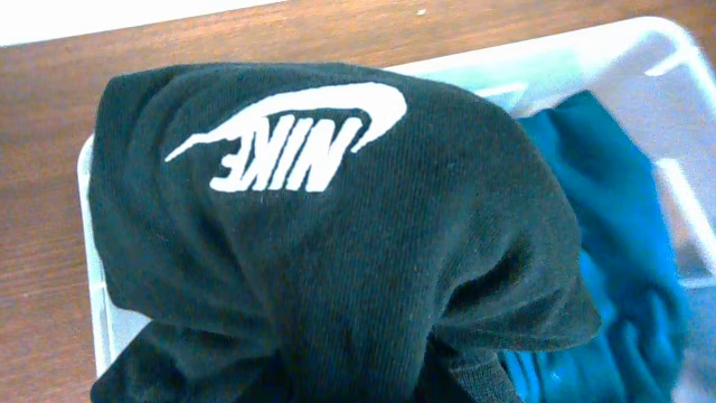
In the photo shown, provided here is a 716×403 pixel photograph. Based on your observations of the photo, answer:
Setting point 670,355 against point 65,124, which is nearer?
point 670,355

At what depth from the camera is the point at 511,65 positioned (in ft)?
0.807

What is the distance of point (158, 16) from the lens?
0.372 m

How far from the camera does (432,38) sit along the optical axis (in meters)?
0.398

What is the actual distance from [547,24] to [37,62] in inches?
21.38

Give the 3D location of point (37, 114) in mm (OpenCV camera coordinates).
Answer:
(-305, -83, 341)

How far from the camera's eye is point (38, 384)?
281 millimetres

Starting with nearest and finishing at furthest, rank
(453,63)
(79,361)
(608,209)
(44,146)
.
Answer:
(453,63) < (608,209) < (79,361) < (44,146)

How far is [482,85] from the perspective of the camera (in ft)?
0.847

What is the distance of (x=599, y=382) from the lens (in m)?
0.236

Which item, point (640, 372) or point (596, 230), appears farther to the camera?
point (596, 230)

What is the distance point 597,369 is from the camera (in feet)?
0.780

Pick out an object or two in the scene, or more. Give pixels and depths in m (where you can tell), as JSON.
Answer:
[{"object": "black Nike garment", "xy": [337, 258]}, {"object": "teal garment", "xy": [627, 225], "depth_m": 0.256}]

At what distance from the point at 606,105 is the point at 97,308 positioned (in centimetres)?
37.6

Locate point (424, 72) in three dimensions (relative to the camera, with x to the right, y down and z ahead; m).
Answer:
(0.041, -0.082, 0.229)

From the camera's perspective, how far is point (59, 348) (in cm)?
28.9

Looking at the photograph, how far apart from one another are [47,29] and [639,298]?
1.851 ft

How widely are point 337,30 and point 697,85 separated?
0.311 meters
